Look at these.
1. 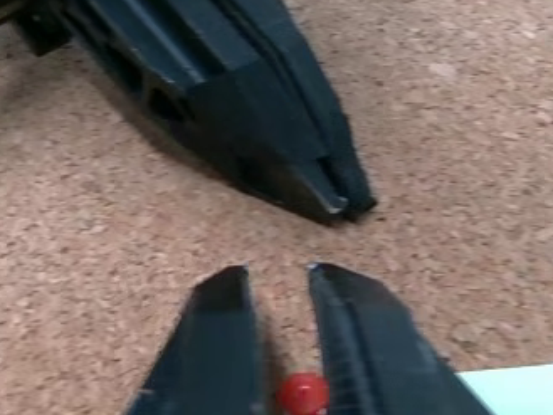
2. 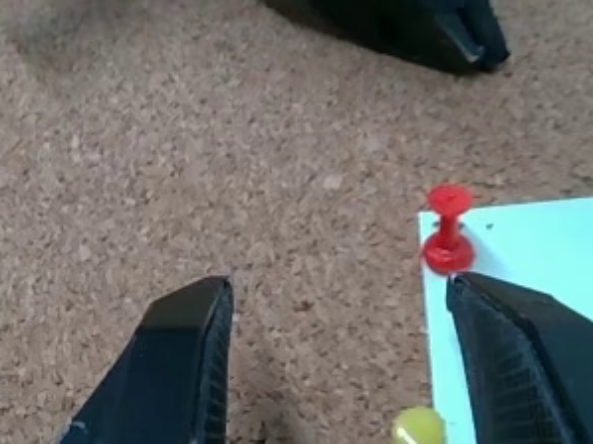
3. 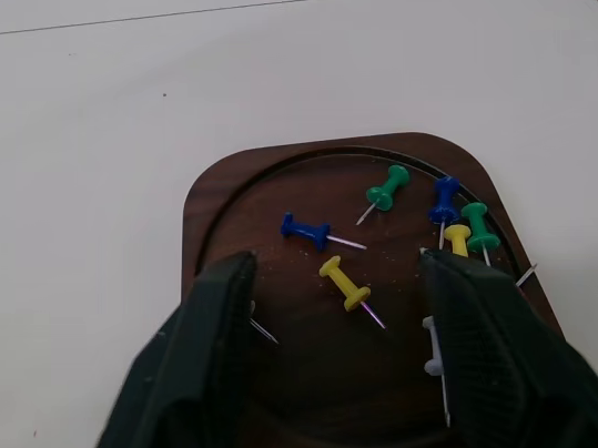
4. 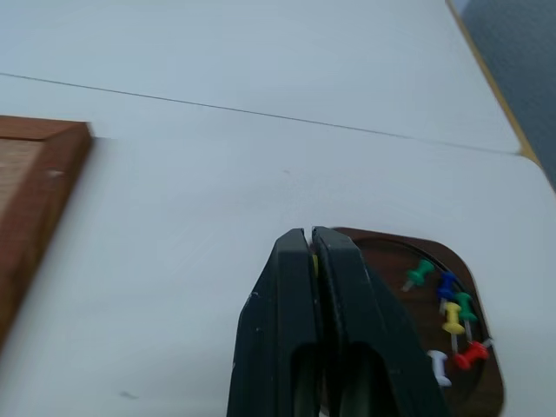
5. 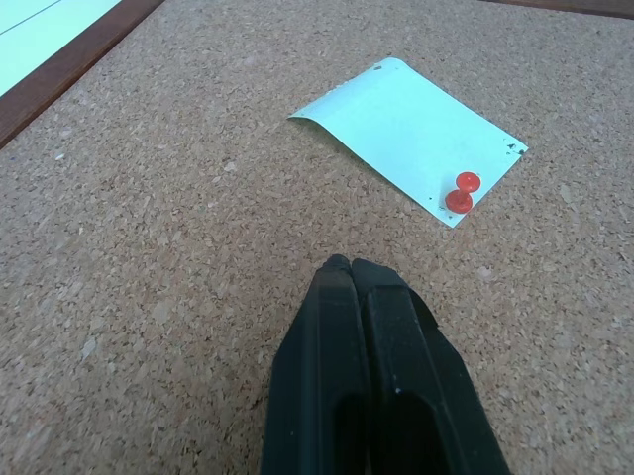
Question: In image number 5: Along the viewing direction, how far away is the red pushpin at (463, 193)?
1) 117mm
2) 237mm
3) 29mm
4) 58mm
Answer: 1)

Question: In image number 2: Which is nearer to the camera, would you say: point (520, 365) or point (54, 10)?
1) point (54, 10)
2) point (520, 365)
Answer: 2)

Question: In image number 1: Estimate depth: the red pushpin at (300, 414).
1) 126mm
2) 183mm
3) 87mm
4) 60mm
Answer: 3)

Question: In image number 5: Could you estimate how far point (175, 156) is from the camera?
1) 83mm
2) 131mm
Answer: 2)

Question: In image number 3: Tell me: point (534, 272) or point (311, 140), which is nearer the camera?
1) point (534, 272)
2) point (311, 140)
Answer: 1)

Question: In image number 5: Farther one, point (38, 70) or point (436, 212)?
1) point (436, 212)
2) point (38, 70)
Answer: 2)

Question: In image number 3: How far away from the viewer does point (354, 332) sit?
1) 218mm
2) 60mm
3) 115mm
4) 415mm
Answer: 3)

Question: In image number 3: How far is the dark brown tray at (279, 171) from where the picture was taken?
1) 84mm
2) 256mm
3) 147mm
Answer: 3)

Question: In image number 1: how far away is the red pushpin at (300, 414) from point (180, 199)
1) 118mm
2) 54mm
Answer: 2)

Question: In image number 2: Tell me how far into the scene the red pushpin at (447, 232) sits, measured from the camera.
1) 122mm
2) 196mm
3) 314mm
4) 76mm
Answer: 1)

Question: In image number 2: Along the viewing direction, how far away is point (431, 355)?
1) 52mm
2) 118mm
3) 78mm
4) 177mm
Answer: 2)

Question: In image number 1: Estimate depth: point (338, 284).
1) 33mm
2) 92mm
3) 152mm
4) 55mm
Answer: 2)

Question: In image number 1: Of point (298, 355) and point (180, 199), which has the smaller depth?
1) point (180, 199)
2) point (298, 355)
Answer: 2)

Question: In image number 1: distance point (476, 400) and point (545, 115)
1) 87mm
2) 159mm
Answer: 1)

